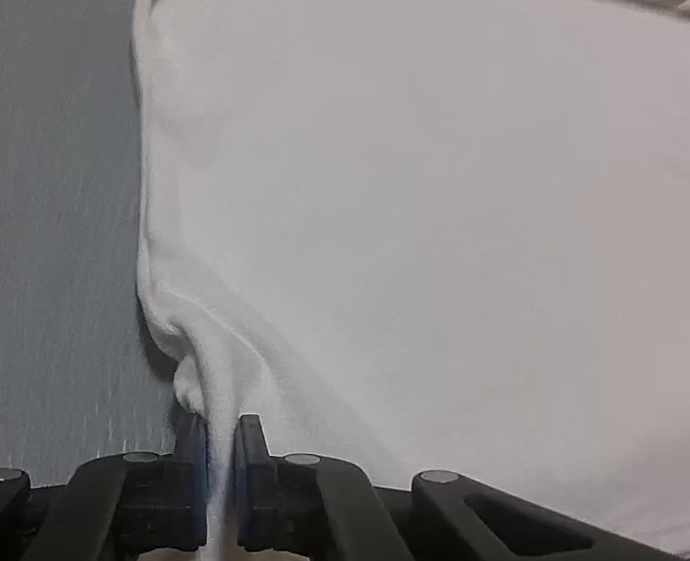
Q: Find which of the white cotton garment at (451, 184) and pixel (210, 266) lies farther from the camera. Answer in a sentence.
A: From the camera's viewpoint, the farther of the white cotton garment at (451, 184) and pixel (210, 266) is the white cotton garment at (451, 184).
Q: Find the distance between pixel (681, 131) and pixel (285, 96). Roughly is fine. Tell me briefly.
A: The Euclidean distance from pixel (681, 131) to pixel (285, 96) measures 9 inches.
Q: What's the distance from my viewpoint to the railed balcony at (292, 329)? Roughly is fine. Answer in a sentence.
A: I don't see the railed balcony anywhere in the frame.
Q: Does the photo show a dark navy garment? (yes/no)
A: no
